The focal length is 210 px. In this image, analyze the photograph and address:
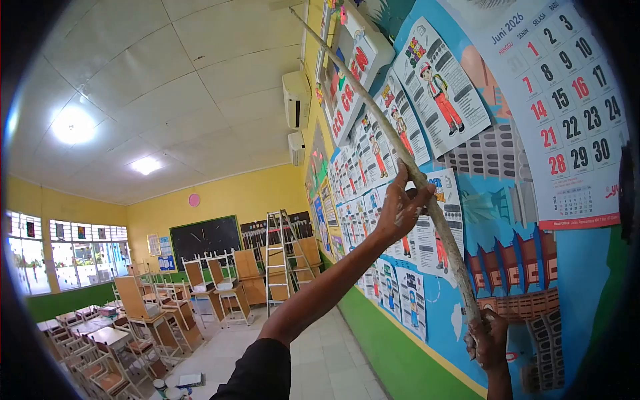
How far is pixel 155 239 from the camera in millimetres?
5776

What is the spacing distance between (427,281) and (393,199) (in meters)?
0.42

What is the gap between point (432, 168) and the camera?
0.47m

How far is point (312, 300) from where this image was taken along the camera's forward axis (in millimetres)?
300

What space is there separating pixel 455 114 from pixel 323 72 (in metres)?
1.10

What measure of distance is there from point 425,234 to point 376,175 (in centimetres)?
34.5

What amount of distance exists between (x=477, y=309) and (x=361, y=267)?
233 millimetres

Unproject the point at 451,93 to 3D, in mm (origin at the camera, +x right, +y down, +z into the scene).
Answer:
(257, -201, 312)

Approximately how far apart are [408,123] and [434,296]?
0.53 m

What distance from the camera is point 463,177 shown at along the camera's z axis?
1.174 ft

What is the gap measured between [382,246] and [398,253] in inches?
19.62

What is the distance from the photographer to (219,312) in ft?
12.09

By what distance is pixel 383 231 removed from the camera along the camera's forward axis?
309 mm

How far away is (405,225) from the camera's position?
0.31 metres

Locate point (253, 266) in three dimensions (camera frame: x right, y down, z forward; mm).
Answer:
(-1768, 1864, 4848)

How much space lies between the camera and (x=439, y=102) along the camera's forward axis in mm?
356

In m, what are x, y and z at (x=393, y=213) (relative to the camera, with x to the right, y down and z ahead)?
(0.114, 0.032, 0.315)

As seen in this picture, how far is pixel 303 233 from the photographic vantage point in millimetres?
5453
